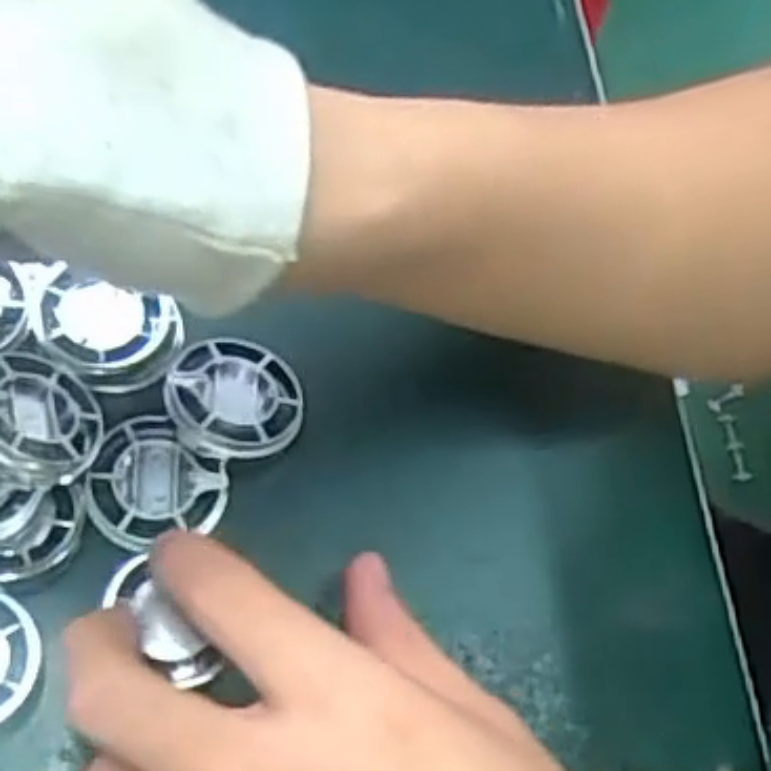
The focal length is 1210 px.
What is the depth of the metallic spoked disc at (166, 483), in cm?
33.0
